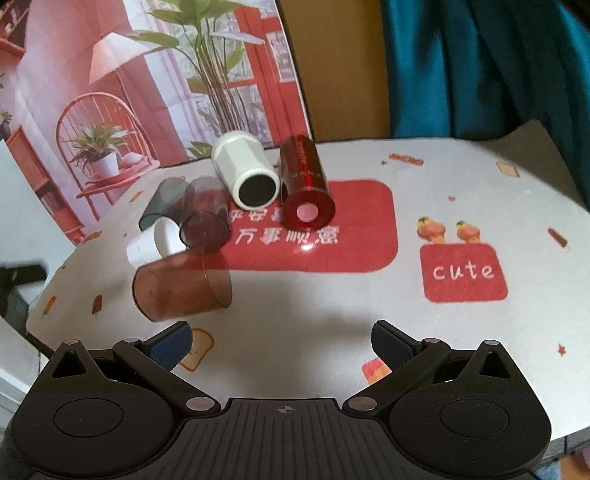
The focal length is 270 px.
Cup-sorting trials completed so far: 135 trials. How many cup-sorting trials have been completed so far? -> 135 trials
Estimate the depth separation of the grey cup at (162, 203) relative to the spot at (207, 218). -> 2 inches
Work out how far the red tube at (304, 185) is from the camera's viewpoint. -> 12 inches
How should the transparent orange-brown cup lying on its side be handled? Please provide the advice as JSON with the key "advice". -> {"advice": "Grip it gently around its sides, avoid squeezing it hard, and keep it from rolling."}
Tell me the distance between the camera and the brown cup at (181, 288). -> 10 inches
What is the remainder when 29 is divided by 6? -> The remainder when 29 is divided by 6 is 5.
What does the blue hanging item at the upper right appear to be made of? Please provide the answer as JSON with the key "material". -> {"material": "fabric"}
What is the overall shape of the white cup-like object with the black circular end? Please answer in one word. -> Cylindrical
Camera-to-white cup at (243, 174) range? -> 13 inches
